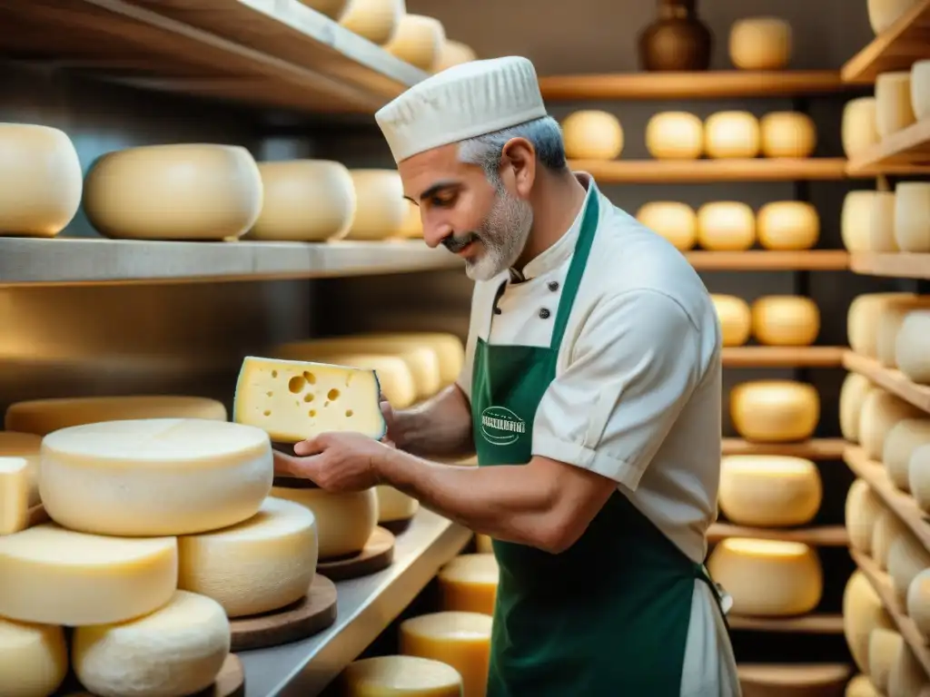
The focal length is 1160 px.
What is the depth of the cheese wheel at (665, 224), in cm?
410.9
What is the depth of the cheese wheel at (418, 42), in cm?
290.0
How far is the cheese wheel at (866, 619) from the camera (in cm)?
353.1
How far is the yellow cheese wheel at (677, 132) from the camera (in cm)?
409.8
